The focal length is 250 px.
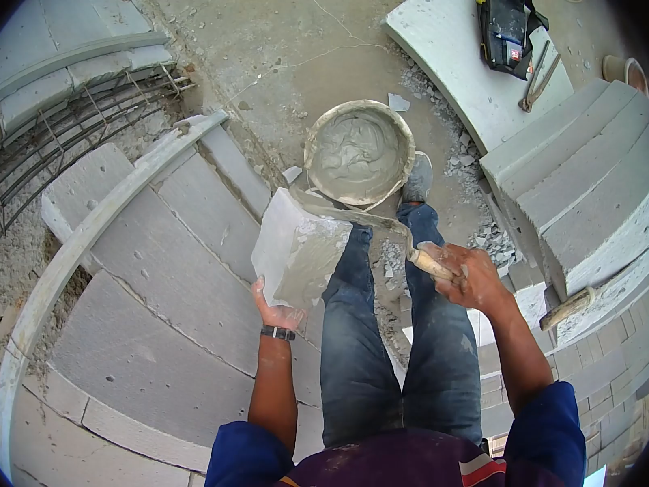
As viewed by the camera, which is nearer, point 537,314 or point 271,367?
point 271,367

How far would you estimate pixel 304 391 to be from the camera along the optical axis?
653mm

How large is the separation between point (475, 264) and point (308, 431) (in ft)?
2.139

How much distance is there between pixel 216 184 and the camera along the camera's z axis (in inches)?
23.61

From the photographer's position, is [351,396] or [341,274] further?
[341,274]

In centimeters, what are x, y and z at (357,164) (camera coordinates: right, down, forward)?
(9.6, -23.0, 70.0)

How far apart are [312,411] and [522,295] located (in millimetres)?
1043

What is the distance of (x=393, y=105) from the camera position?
644 millimetres

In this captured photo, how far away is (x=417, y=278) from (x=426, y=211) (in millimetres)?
234

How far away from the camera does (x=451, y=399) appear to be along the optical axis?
0.374 meters

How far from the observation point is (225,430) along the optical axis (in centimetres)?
29.3

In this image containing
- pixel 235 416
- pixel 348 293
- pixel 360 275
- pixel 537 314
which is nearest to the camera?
pixel 235 416

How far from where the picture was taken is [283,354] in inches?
18.06

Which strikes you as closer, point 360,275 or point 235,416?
point 235,416

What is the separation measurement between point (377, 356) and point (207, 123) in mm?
746

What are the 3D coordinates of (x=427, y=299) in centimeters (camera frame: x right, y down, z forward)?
(24.8, 13.2, 55.3)

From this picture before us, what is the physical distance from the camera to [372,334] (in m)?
0.583

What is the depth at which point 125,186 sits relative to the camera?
1.065 ft

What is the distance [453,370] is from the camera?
0.415m

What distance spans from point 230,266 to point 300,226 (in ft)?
0.932

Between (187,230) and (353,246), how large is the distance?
0.504 meters

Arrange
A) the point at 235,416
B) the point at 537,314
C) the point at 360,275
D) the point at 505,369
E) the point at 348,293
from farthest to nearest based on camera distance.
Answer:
the point at 537,314 > the point at 360,275 > the point at 348,293 > the point at 235,416 > the point at 505,369

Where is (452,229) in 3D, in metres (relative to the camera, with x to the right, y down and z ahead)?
(0.525, -0.059, 0.930)
